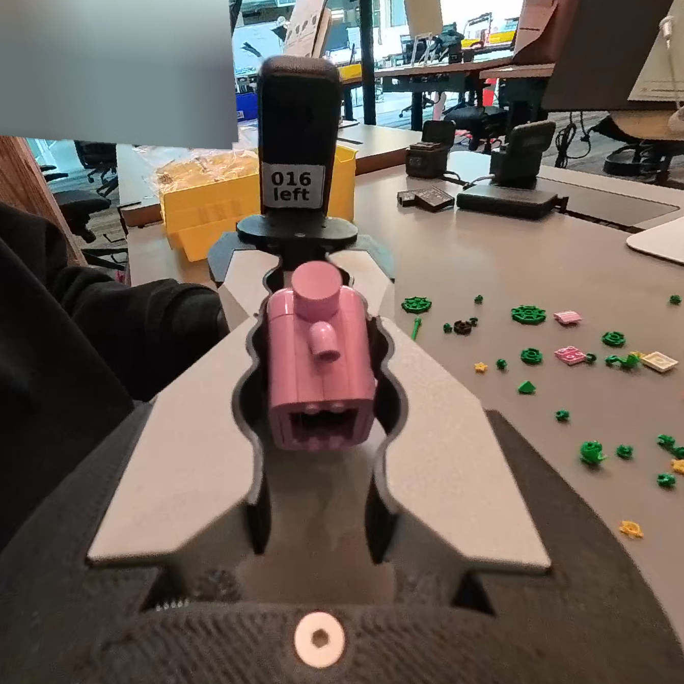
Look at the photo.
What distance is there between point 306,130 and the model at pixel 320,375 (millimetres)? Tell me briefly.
168 mm

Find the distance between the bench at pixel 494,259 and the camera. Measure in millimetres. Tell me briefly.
It's 501 mm away.

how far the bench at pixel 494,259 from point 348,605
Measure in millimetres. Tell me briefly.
Around 418 mm, point to point.

